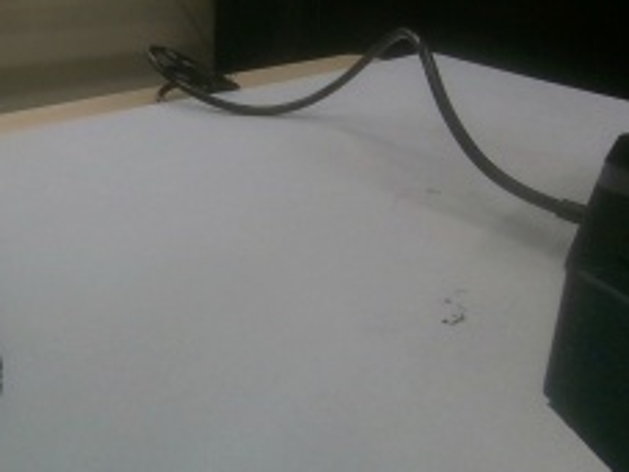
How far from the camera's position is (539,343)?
25.8 centimetres

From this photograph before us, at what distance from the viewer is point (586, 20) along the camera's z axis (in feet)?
3.071

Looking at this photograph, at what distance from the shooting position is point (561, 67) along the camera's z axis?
973 millimetres

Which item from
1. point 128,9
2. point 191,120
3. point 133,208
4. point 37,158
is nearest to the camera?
point 133,208

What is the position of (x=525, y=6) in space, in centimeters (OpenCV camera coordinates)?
(31.4, -34.8, 98.6)

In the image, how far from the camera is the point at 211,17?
1.717 meters

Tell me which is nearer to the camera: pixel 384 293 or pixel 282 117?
pixel 384 293

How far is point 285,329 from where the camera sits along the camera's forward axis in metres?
0.240

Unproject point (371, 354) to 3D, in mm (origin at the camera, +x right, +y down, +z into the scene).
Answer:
(21, 46, 236)

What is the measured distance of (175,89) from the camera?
20.45 inches

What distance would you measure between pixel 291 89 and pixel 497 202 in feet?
0.764

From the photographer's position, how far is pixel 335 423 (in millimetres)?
202

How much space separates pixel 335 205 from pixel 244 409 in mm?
164

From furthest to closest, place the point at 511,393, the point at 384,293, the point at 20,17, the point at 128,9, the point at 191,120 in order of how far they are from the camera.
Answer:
the point at 128,9, the point at 20,17, the point at 191,120, the point at 384,293, the point at 511,393

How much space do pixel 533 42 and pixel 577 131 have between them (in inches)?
21.49

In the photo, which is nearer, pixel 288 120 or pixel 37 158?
pixel 37 158

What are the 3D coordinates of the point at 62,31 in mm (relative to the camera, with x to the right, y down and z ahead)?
(-620, -506, 1404)

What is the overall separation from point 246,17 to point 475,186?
3.843 feet

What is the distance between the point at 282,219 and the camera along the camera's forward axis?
0.320 m

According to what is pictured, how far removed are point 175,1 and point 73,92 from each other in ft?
1.247

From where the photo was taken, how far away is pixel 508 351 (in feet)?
0.821

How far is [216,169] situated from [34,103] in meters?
1.274

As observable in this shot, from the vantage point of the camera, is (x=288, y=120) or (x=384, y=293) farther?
(x=288, y=120)
